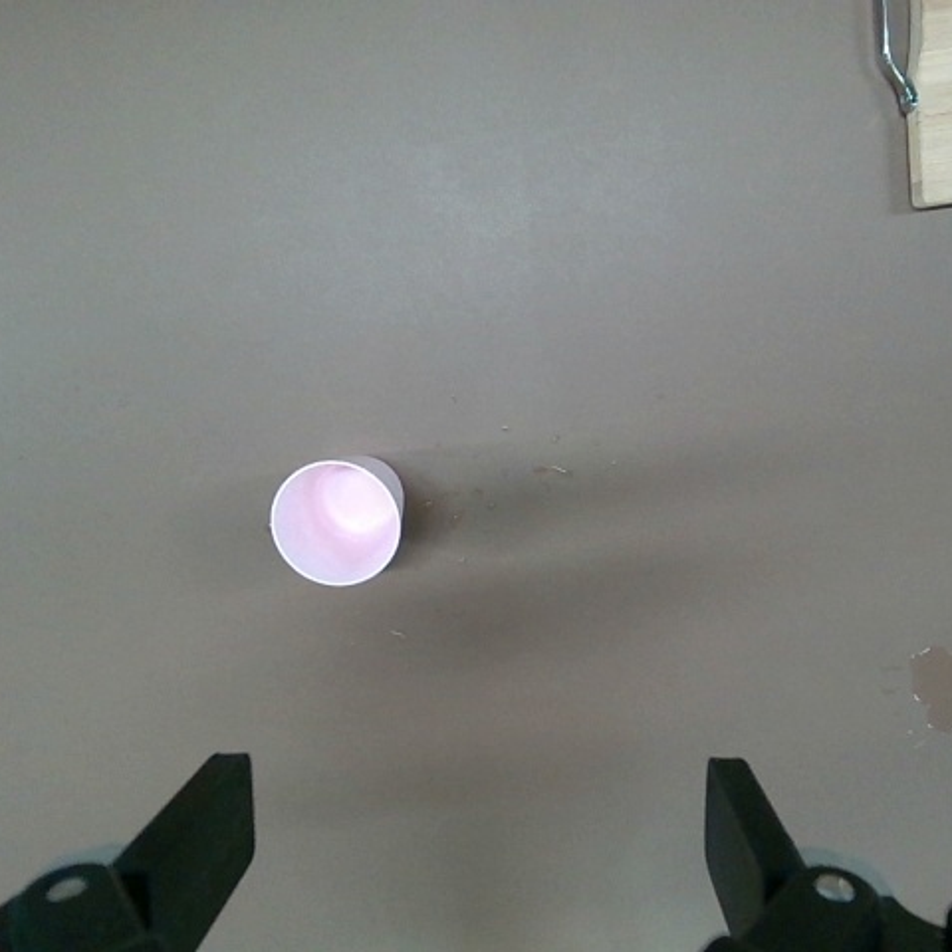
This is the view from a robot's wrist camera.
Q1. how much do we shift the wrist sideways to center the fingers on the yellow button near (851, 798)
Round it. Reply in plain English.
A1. I don't see any yellow button in this image.

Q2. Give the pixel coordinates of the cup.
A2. (336, 522)

